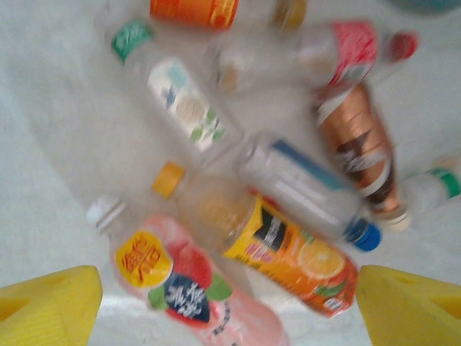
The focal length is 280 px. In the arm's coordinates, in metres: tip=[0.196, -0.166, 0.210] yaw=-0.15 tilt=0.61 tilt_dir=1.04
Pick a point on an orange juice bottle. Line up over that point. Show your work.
Orange juice bottle: at (234, 223)
Going straight down, the gripper lands at: (184, 236)
Error right in the image ≈ 0.040 m
Error up in the image ≈ 0.010 m
Image right, in the arm's axes = (cos(yaw), sin(yaw)) = (cos(-0.15), sin(-0.15)) = (0.989, -0.149)
Image up, in the arm's axes = (-sin(yaw), cos(yaw)) = (0.149, 0.989)
Move = error right · image right + error up · image up = 0.040 · (0.989, -0.149) + 0.010 · (0.149, 0.989) = (0.041, 0.004) m
New position = tip + move = (0.196, -0.166) + (0.041, 0.004) = (0.237, -0.162) m
Length of the move = √(0.041² + 0.004²) = 0.041 m
Lined up already (within 0.02 m)? 0.041 ≥ 0.02, so no
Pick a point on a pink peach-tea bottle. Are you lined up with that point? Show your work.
Pink peach-tea bottle: at (159, 264)
Going straight down, the gripper lands at: (184, 236)
Error right in the image ≈ -0.020 m
Error up in the image ≈ -0.018 m
Image right, in the arm's axes = (cos(yaw), sin(yaw)) = (cos(-0.15), sin(-0.15)) = (0.989, -0.149)
Image up, in the arm's axes = (-sin(yaw), cos(yaw)) = (0.149, 0.989)
Move = error right · image right + error up · image up = -0.020 · (0.989, -0.149) + (-0.018) · (0.149, 0.989) = (-0.022, -0.015) m
New position = tip + move = (0.196, -0.166) + (-0.022, -0.015) = (0.174, -0.181) m
Length of the move = √((-0.022)² + (-0.015)²) = 0.027 m
Lined up (within 0.02 m)? 0.027 ≥ 0.02, so no
